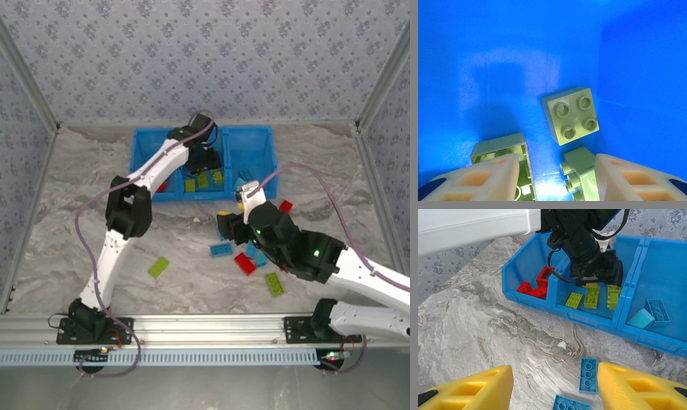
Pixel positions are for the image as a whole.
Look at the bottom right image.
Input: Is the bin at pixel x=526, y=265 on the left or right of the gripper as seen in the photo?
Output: Left
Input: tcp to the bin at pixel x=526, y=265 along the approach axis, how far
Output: Roughly 16.8 inches
